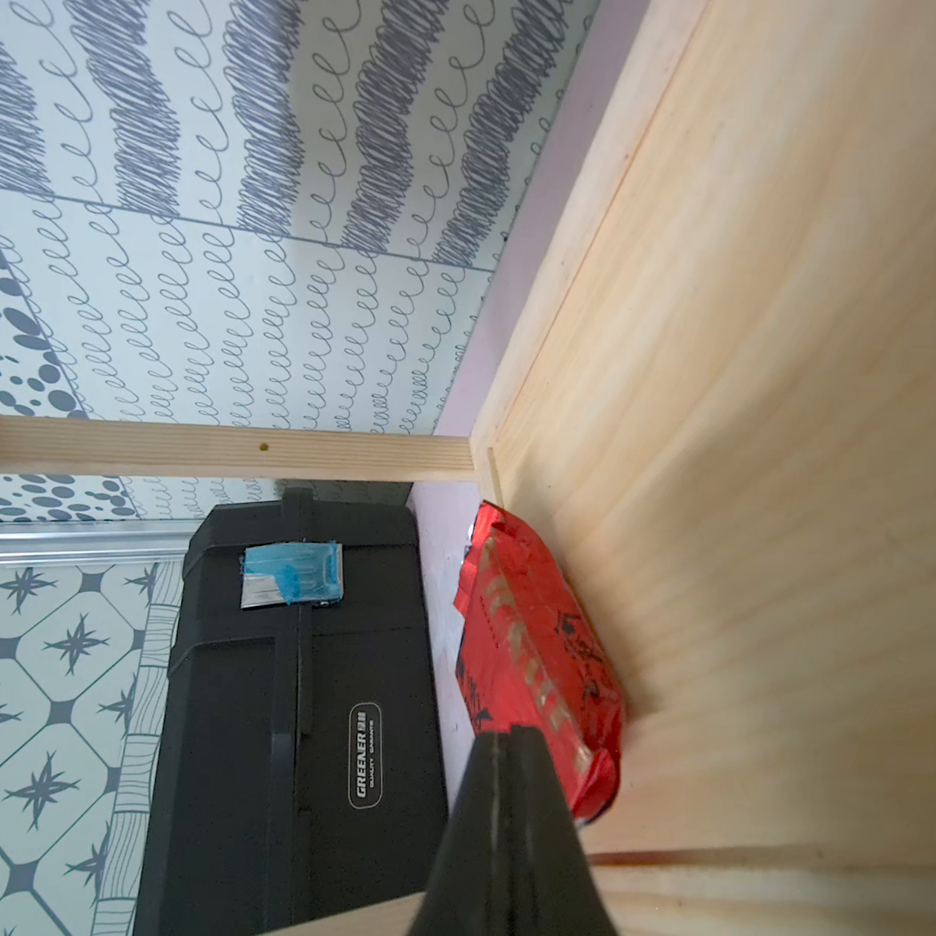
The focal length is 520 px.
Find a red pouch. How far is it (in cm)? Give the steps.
Location: (533, 668)
Endpoints: (471, 542), (595, 816)
Span in pixels = √((595 - 471)² + (816 - 542)²) = 301 px
Real span ≈ 8.2 cm
Depth = focal length · real span / span in pixels = 520 · 8.2 / 301 = 14.2 cm
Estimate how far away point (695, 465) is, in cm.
11.5
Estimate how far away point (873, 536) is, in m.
0.08
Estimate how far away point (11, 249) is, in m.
0.29
